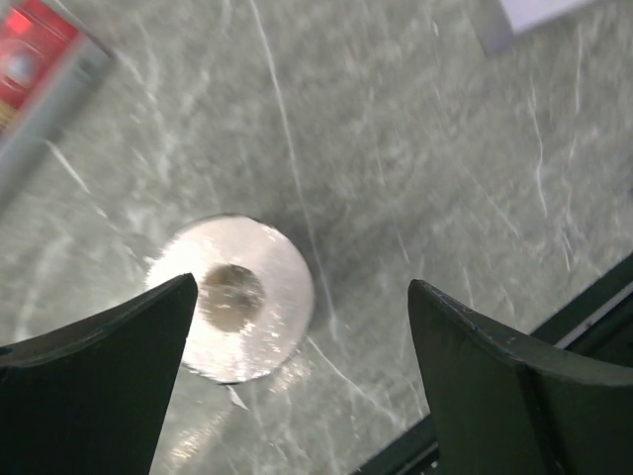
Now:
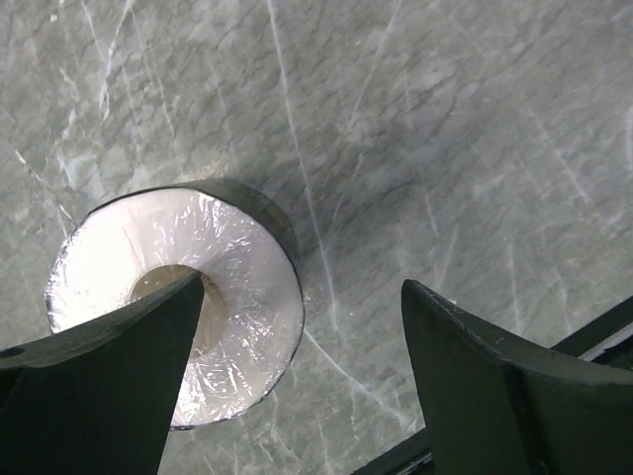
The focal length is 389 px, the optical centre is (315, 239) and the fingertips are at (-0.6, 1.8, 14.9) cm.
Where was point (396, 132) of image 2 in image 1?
[373, 188]
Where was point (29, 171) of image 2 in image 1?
[106, 222]
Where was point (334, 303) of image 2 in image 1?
[333, 318]
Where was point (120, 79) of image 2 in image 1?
[178, 157]
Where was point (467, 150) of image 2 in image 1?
[425, 200]
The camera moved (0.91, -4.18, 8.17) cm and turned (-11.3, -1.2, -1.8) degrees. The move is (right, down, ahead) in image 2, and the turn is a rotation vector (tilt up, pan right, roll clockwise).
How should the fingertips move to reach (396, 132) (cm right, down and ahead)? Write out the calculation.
Same point in image 1: (373, 188)
Lens distortion: small
Corrected for the turn = (373, 188) rotated by (11.3, 1.2, 1.8) degrees = (387, 109)
Shift in y = 109 - 132 = -23 px
Pixels from centre = 109 - 239 = -130 px
Depth = (focal length × move down - pixels from centre × move ahead) / shift = (389 × (-4.18) - (-130) × 8.17) / (-23) = (-1626.02 - (-1062.1)) / (-23) = -563.92 / (-23) = 24.5 cm
Right of the camera = (x - centre x) × depth / focal length = (396 - 315) × 24.5 / 389 = 5.1 cm
Down from the camera = (y - centre y) × depth / focal length = (132 - 239) × 24.5 / 389 = -6.7 cm
From the fingertips = (right, down, depth) - fingertips = (5.1, -6.7, 24.5) - (-0.6, 1.8, 14.9) = (5.7, -8.5, 9.6) cm
Is that point where the fingertips would close? no
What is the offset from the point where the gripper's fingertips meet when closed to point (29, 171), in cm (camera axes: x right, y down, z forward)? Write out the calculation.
Same point in image 1: (106, 222)
Lens distortion: small
Corrected for the turn = (106, 222) rotated by (11.3, 1.2, 1.8) degrees = (112, 137)
Shift in x = 112 - 29 = 83 px
Pixels from centre = 112 - 315 = -203 px
Depth = (focal length × move right - pixels from centre × move ahead) / shift = (389 × 0.91 - (-203) × 8.17) / 83 = (353.99 - (-1658.51)) / 83 = 2012.5 / 83 = 24.2 cm
Right of the camera ≈ -18.1 cm
Down from the camera ≈ -4.3 cm
From the fingertips = (right, down, depth) - fingertips = (-18.1, -4.3, 24.2) - (-0.6, 1.8, 14.9) = (-17.5, -6.1, 9.3) cm
Is that point where the fingertips would close? no
